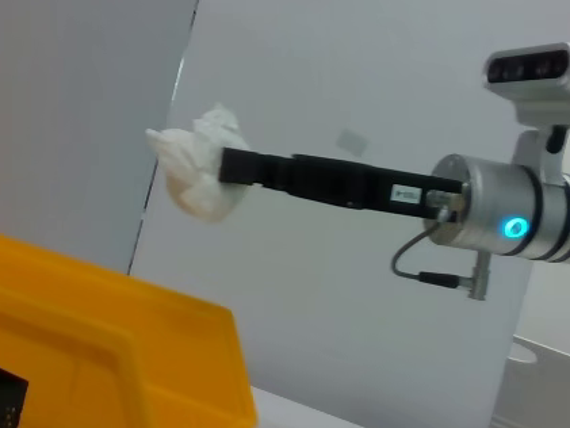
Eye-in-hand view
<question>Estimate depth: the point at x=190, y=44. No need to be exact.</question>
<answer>It's roughly 0.88 m from the lens.</answer>
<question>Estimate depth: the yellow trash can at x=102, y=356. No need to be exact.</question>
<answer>It's roughly 0.39 m from the lens.</answer>
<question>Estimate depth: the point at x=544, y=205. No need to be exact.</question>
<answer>It's roughly 0.52 m from the lens.</answer>
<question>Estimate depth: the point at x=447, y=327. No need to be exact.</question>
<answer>It's roughly 0.86 m from the lens.</answer>
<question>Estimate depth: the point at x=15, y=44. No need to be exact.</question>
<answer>It's roughly 0.62 m from the lens.</answer>
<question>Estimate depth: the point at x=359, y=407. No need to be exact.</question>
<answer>It's roughly 0.87 m from the lens.</answer>
